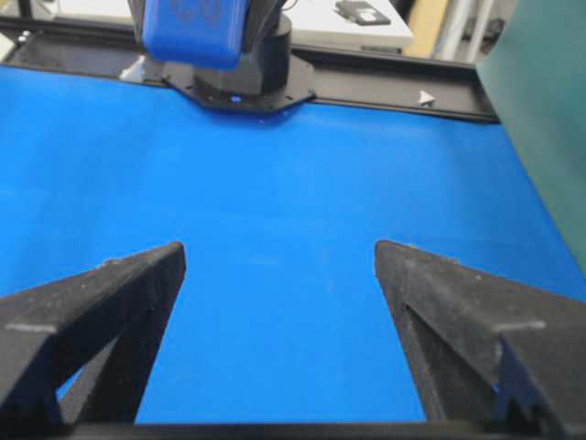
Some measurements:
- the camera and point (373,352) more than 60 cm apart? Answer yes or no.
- No
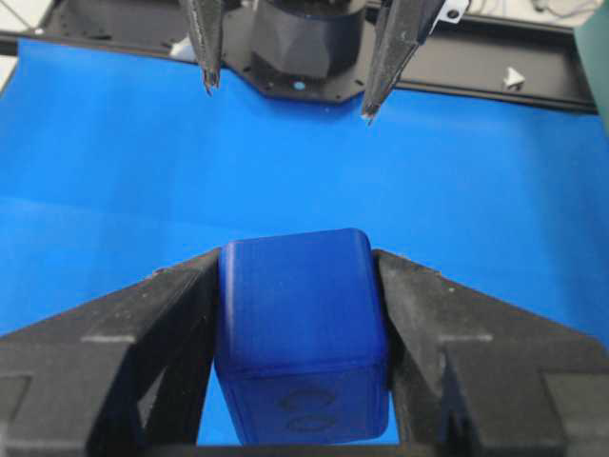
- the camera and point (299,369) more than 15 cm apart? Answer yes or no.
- No
